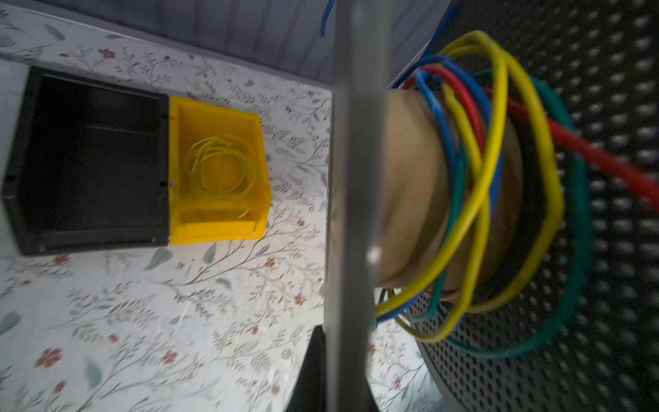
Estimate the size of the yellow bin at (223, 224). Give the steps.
Actual span ≈ 18.2 cm
Edge pixels: (220, 107), (220, 240)
Span in the image = 240 − 107 = 133 px
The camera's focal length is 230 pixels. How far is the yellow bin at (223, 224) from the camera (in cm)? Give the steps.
Distance from the camera = focal length × actual span / span in the image = 230 × 18.2 / 133 = 31.5 cm
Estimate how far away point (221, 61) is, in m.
0.465
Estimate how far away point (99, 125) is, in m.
0.315
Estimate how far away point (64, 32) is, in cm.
33.9
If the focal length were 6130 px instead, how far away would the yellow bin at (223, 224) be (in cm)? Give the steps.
Distance from the camera = focal length × actual span / span in the image = 6130 × 18.2 / 133 = 838.8 cm
